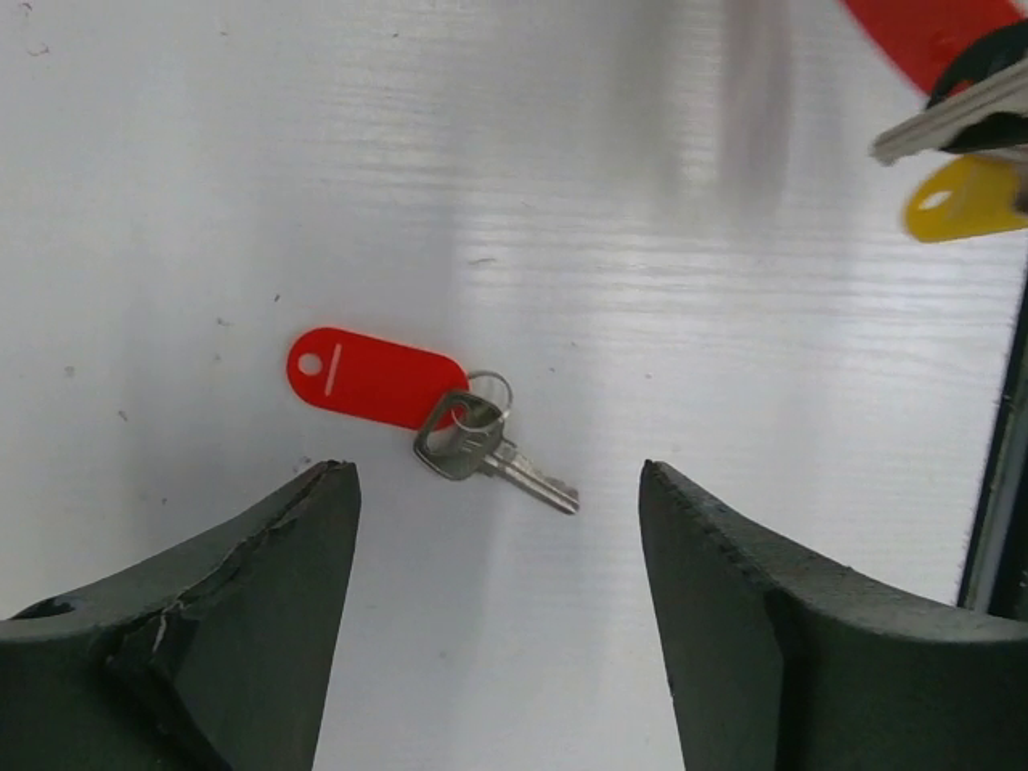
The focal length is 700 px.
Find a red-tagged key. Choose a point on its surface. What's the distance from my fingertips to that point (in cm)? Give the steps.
Where the fingertips would meet: at (496, 477), depth ≈ 14.9 cm
Red-tagged key: at (368, 378), depth ≈ 18.9 cm
Forward = object depth - fingertip depth = 18.9 - 14.9 = 4.0 cm
Right of the fingertips ≈ -3.5 cm
Down from the fingertips ≈ -2.2 cm
Straight-line distance = √(forward² + right² + down²) = √(4.0² + (-3.5)² + (-2.2)²) = 5.8 cm
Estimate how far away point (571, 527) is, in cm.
20.8
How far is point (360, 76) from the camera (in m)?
0.173
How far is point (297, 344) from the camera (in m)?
0.184
